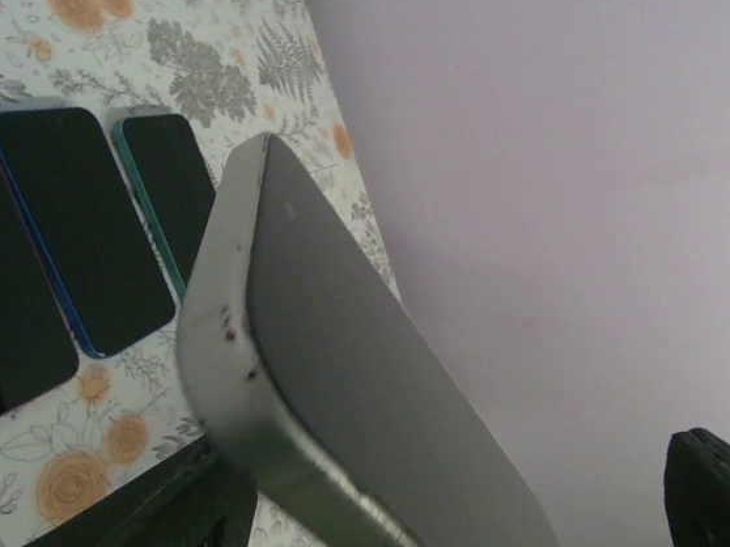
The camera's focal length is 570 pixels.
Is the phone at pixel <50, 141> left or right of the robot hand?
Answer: Hmm, left.
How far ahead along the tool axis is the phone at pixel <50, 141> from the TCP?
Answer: Estimated 9.6 inches.
